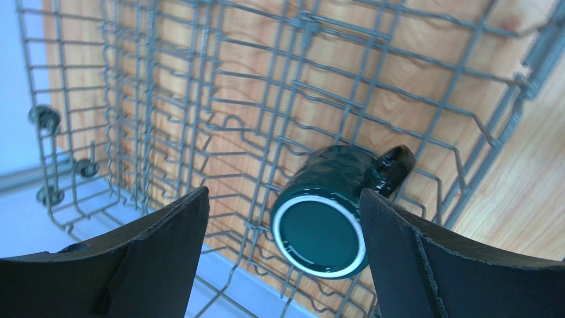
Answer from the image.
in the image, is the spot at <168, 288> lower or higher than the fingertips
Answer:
lower
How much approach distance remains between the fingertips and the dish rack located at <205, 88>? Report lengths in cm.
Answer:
19.9
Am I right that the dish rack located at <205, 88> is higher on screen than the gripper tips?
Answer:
yes
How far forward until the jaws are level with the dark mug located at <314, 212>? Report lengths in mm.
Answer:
22
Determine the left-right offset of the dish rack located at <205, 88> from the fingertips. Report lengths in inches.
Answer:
left 3.8
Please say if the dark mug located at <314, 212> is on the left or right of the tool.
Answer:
right
